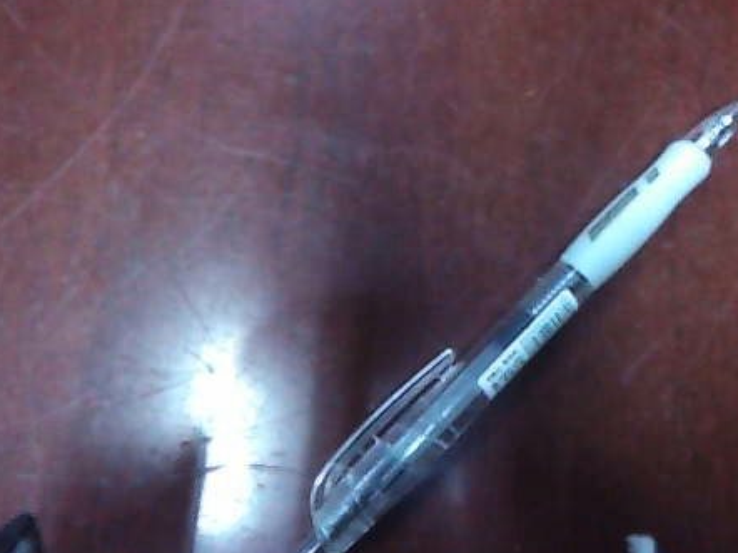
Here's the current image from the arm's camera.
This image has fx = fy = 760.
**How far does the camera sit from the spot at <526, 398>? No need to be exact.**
The spot at <526, 398> appears at a camera distance of 0.17 m.

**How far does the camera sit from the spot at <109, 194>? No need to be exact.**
The spot at <109, 194> appears at a camera distance of 0.17 m.

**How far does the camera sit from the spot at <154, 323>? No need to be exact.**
The spot at <154, 323> appears at a camera distance of 0.17 m.

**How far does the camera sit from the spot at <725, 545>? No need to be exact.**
The spot at <725, 545> appears at a camera distance of 0.17 m.

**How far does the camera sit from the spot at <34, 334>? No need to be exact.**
The spot at <34, 334> appears at a camera distance of 0.17 m.

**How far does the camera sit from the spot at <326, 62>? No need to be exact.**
The spot at <326, 62> appears at a camera distance of 0.18 m.

